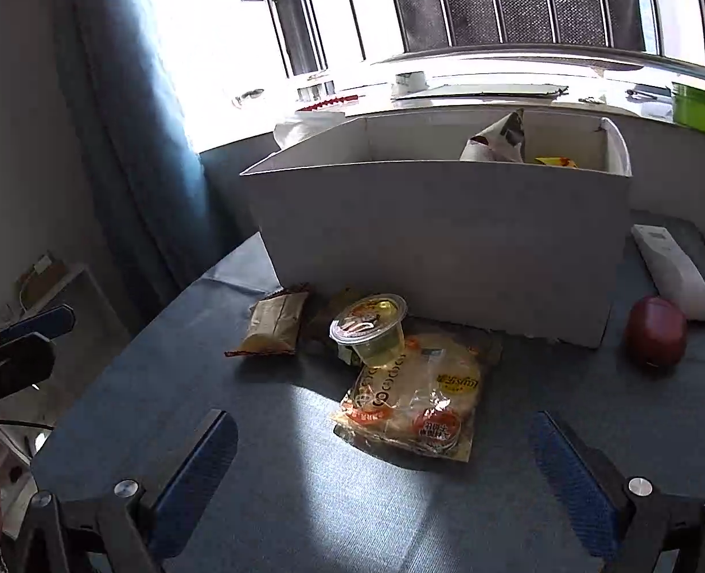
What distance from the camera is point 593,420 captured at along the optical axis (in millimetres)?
152

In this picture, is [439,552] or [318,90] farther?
[318,90]

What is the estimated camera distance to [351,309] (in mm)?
218

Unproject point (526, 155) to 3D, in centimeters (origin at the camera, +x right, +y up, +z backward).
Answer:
(17.7, 14.0, -31.8)

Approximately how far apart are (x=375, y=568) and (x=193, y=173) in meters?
0.701

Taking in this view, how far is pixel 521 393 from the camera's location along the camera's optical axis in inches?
7.22

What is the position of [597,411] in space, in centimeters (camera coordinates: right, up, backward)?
(13.8, -6.9, -15.6)

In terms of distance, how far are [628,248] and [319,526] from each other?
35.1cm

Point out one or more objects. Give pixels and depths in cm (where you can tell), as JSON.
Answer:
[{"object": "white box", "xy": [444, 237], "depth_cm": 20.6}, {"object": "brown snack pack", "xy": [275, 320], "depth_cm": 27.0}, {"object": "red apple", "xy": [657, 334], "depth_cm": 15.5}, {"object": "clear jelly cup", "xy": [370, 328]}, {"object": "white remote", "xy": [674, 271], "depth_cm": 19.0}, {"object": "yellow-orange snack bag", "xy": [416, 403], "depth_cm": 17.8}]

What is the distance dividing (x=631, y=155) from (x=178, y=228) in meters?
0.758

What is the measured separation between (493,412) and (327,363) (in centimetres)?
11.8

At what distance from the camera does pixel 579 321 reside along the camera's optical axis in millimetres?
187

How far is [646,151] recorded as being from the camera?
0.282 metres

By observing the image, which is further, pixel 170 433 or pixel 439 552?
pixel 170 433

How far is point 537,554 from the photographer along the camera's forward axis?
107 millimetres

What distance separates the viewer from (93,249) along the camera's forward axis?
2.606 ft

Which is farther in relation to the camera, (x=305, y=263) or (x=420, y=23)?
(x=420, y=23)

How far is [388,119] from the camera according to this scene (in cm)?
38.5
